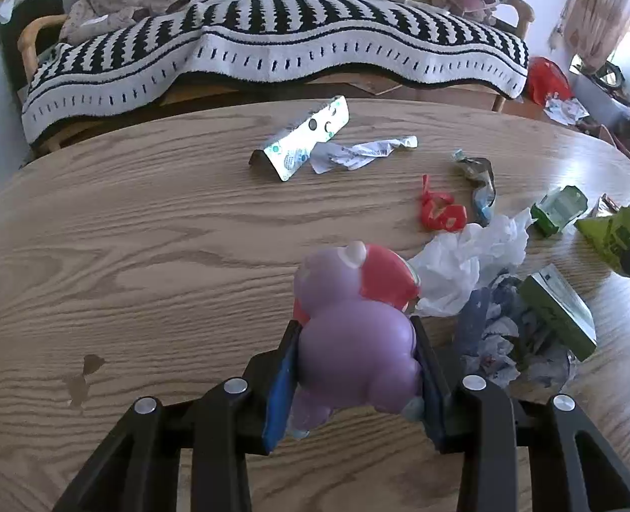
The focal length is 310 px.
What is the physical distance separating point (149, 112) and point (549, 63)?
7.852 ft

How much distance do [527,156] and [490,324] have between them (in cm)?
27.9

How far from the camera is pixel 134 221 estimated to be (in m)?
0.217

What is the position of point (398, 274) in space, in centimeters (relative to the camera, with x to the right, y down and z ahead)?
(3.0, 0.7, 11.0)

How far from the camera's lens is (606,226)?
0.173 m

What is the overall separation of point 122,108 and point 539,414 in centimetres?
89.4

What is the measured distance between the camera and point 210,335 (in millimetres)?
169

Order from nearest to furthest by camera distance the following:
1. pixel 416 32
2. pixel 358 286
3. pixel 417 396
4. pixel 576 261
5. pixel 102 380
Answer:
pixel 417 396 < pixel 358 286 < pixel 102 380 < pixel 576 261 < pixel 416 32

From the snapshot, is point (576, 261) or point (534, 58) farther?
point (534, 58)

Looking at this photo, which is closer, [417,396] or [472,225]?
[417,396]

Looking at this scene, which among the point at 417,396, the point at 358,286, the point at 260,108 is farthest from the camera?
the point at 260,108

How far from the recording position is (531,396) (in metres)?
0.144

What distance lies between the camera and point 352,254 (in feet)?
0.371

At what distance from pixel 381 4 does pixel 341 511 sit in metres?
1.056

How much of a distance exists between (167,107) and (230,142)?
555 millimetres

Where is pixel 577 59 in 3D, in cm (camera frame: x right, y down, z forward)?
(201.2, -158.1, 138.1)

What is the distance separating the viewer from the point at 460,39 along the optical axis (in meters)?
0.668

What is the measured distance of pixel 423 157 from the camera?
0.274 metres

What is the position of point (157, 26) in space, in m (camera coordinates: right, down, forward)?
(-0.424, -0.570, 0.546)

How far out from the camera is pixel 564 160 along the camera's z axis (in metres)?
0.310

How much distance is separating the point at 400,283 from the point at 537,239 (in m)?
0.198

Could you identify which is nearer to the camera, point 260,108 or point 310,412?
point 310,412

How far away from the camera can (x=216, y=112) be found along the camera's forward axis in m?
0.312
